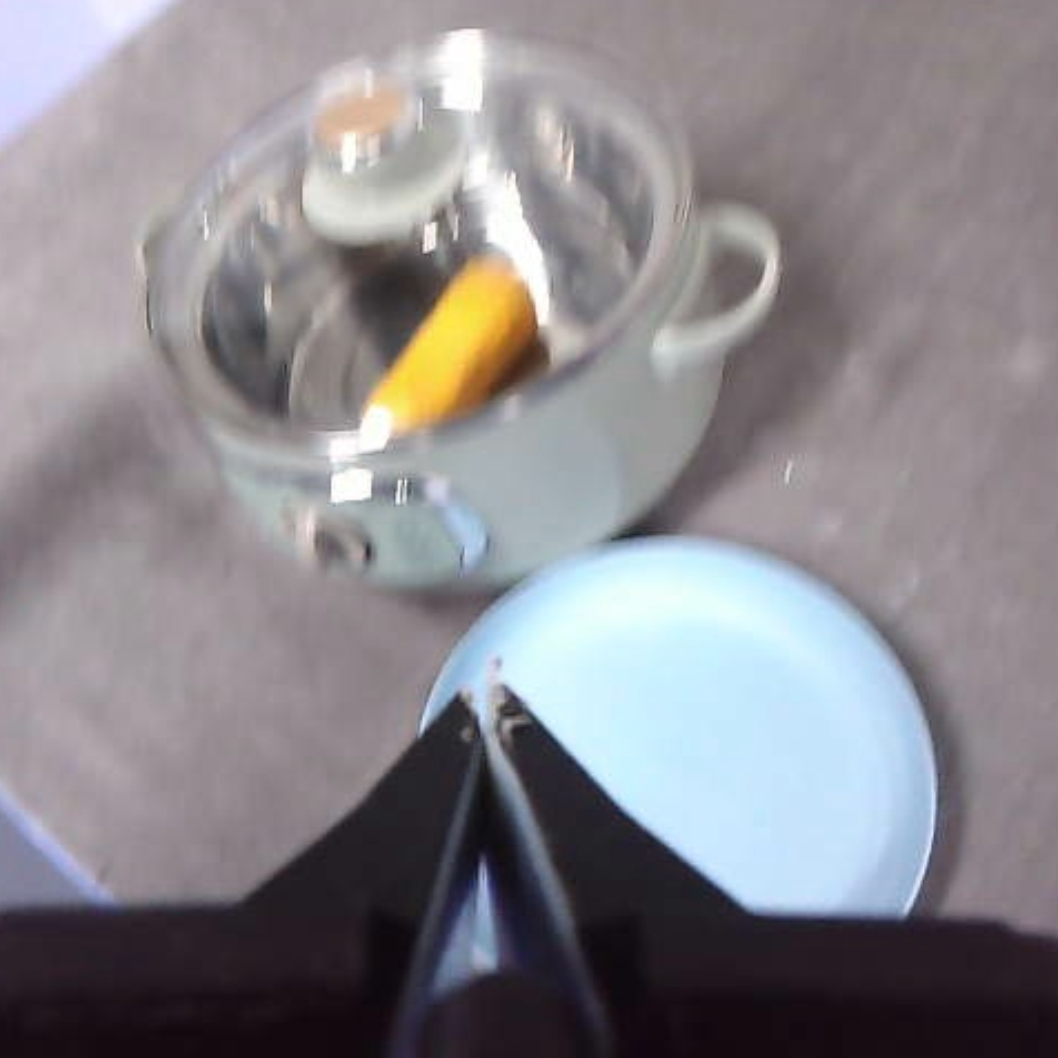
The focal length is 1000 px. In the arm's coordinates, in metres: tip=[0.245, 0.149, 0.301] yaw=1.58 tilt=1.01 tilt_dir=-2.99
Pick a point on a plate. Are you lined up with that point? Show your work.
Plate: pixel (719, 690)
Where the gripper would land if it went straight down: (653, 1050)
Gap right in the image: about 0.040 m
Gap up in the image: about 0.131 m
Image right, in the arm's axes = (cos(yaw), sin(yaw)) = (cos(1.58), sin(1.58)) = (-0.009, 1.000)
Image up, in the arm's axes = (-sin(yaw), cos(yaw)) = (-1.000, -0.009)
Move = gap right * image right + gap up * image up = 0.040 * (-0.009, 1.000) + 0.131 * (-1.000, -0.009) = (-0.131, 0.039) m
Target = tip + move = (0.245, 0.149) + (-0.131, 0.039) = (0.114, 0.188) m
Distance to move = sqrt((-0.131)^2 + 0.039^2) = 0.137 m
Lined up (within 0.02 m)? 0.137 >= 0.02, so no
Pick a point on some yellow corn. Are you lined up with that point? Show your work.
Yellow corn: pixel (476, 334)
Where the gripper would land if it went straight down: (653, 1050)
Gap right in the image: about -0.047 m
Gap up in the image: about 0.277 m
Image right, in the arm's axes = (cos(yaw), sin(yaw)) = (cos(1.58), sin(1.58)) = (-0.009, 1.000)
Image up, in the arm's axes = (-sin(yaw), cos(yaw)) = (-1.000, -0.009)
Move = gap right * image right + gap up * image up = -0.047 * (-0.009, 1.000) + 0.277 * (-1.000, -0.009) = (-0.277, -0.049) m
Target = tip + move = (0.245, 0.149) + (-0.277, -0.049) = (-0.032, 0.100) m
Distance to move = sqrt((-0.277)^2 + (-0.049)^2) = 0.281 m
Lined up (within 0.02 m)? 0.281 >= 0.02, so no
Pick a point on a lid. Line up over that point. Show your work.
Lid: pixel (432, 156)
Where the gripper would land if it went straight down: (653, 1050)
Gap right in the image: about -0.046 m
Gap up in the image: about 0.285 m
Image right, in the arm's axes = (cos(yaw), sin(yaw)) = (cos(1.58), sin(1.58)) = (-0.009, 1.000)
Image up, in the arm's axes = (-sin(yaw), cos(yaw)) = (-1.000, -0.009)
Move = gap right * image right + gap up * image up = -0.046 * (-0.009, 1.000) + 0.285 * (-1.000, -0.009) = (-0.285, -0.049) m
Target = tip + move = (0.245, 0.149) + (-0.285, -0.049) = (-0.040, 0.100) m
Distance to move = sqrt((-0.285)^2 + (-0.049)^2) = 0.289 m
Lined up before moving (within 0.02 m)? 0.289 >= 0.02, so no
